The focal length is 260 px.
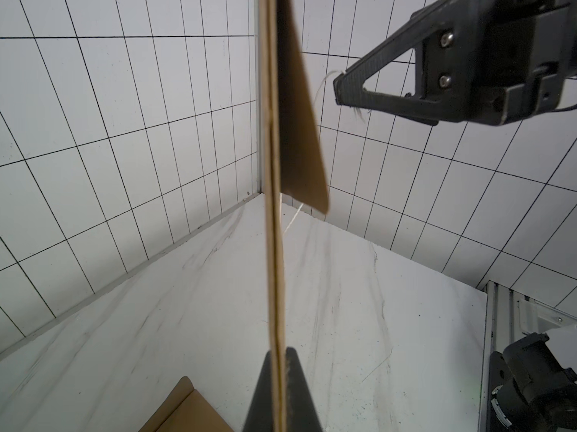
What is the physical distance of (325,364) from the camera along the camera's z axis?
47.2 centimetres

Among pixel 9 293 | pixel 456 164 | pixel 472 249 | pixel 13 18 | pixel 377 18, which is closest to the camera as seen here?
pixel 13 18

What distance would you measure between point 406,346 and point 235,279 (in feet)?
1.217

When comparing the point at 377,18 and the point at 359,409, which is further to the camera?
the point at 377,18

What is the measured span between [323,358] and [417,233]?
0.425m

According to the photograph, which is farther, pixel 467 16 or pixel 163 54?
pixel 163 54

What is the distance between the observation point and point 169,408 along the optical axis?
0.380m

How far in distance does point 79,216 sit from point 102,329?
8.39 inches

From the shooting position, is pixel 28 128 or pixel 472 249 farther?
pixel 472 249

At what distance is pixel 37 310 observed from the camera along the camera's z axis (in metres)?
0.476

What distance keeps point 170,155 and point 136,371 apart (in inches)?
16.98

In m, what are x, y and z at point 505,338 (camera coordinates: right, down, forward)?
(0.435, 0.232, 0.552)

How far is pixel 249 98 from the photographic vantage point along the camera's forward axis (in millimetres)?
763

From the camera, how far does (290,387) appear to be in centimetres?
7.2

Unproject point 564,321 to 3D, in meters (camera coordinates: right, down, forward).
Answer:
(0.593, 0.214, 0.598)

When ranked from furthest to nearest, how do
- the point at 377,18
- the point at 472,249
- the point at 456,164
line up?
the point at 472,249 > the point at 456,164 > the point at 377,18

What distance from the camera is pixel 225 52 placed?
63.9 centimetres

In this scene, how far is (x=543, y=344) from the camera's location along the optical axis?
37.3cm

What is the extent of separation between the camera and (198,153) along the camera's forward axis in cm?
67.6

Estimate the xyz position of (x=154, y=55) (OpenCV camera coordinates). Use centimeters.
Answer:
(-27.2, -30.4, 49.9)

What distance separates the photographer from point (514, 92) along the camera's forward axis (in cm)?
14.4

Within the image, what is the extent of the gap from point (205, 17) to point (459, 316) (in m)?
0.834

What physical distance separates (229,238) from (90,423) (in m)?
0.438
